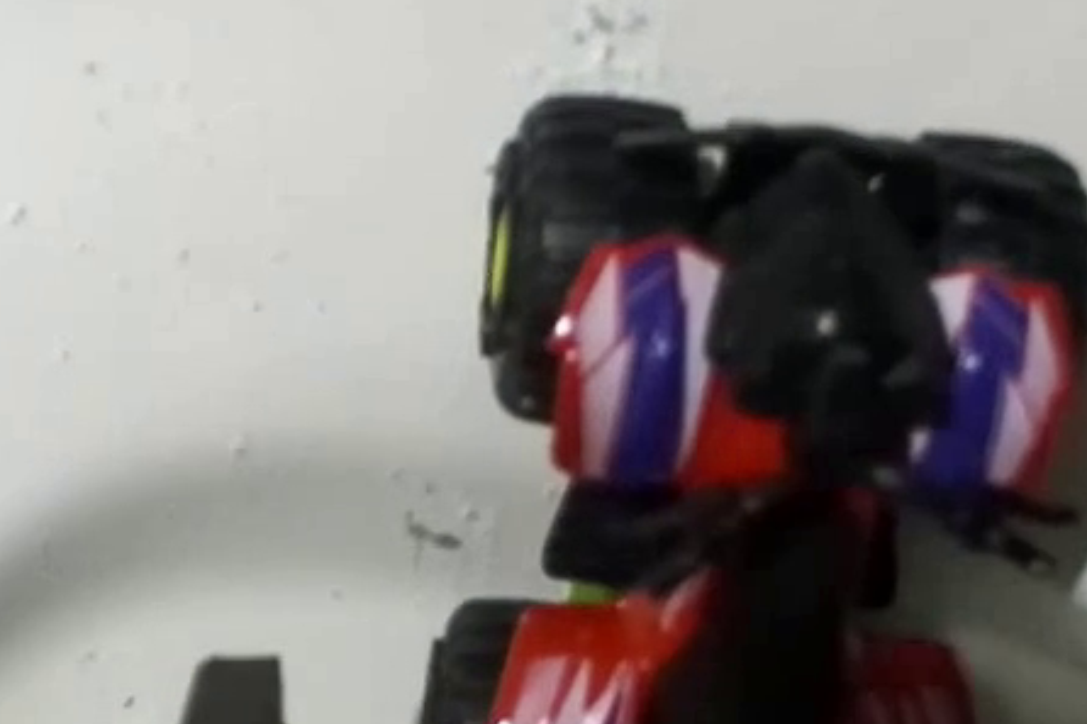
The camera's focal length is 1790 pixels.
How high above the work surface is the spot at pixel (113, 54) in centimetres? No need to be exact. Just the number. 0
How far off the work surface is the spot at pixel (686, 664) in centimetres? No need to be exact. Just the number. 4
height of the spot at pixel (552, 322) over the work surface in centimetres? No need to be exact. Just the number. 3
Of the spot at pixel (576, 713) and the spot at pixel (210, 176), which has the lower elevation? spot at pixel (210, 176)
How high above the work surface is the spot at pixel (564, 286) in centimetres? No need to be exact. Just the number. 3
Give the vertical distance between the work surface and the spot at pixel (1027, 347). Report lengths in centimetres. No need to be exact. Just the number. 4
